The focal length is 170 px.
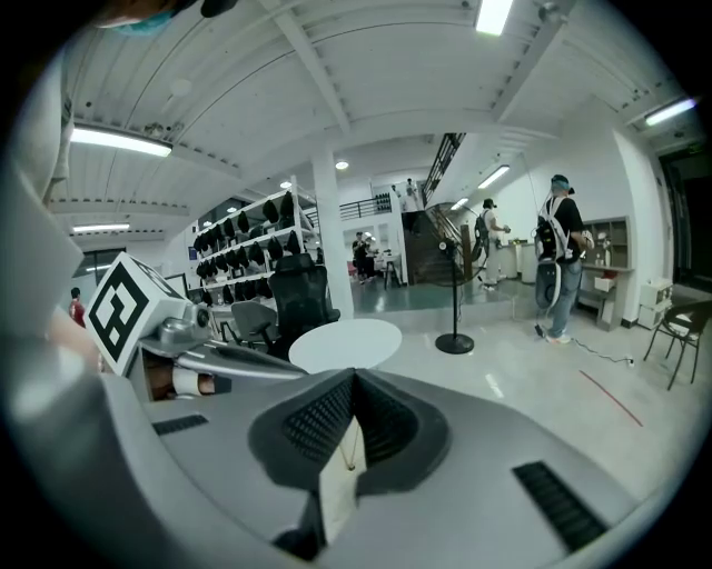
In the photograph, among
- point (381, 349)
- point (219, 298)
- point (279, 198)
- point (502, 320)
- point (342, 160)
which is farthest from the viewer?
point (342, 160)

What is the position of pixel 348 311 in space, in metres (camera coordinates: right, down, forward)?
(-0.120, 0.360, 2.183)

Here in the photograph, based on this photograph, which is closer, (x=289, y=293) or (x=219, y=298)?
(x=289, y=293)

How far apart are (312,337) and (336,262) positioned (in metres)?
1.38

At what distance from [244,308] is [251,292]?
0.67 meters

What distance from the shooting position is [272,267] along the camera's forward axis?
1872mm

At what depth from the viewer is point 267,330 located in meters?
1.25

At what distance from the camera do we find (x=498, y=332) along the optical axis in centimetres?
155.4

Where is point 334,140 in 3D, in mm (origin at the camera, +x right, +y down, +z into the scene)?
(-309, -1890, 1794)

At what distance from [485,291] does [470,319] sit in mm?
829

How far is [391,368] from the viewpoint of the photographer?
140.8 centimetres

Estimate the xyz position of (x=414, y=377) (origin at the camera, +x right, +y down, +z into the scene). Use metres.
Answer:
(0.464, 0.765, 1.240)

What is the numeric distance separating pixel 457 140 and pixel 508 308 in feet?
12.68

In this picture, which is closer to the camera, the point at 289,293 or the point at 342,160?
the point at 289,293

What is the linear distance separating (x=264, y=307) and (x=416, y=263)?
11.443 feet

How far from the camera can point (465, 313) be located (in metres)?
1.88

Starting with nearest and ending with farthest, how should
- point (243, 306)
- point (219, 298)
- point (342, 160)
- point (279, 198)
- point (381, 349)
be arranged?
point (381, 349) → point (243, 306) → point (279, 198) → point (219, 298) → point (342, 160)

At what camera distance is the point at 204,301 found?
2006 millimetres

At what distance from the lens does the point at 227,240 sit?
1.88 m

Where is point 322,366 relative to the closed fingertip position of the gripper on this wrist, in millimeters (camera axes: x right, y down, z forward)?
(-113, 221, 417)

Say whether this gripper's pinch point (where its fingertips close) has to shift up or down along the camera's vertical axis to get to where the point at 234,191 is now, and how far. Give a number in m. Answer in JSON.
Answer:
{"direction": "up", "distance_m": 1.661}

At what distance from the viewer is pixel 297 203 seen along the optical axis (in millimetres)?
1518

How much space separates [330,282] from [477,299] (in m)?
2.00

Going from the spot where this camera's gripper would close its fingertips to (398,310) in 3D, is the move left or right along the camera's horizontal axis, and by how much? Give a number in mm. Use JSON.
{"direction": "right", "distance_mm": 531}

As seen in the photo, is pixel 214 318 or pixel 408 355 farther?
pixel 214 318

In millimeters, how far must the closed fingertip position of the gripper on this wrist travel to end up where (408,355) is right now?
1671

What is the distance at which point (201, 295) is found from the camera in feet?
6.53
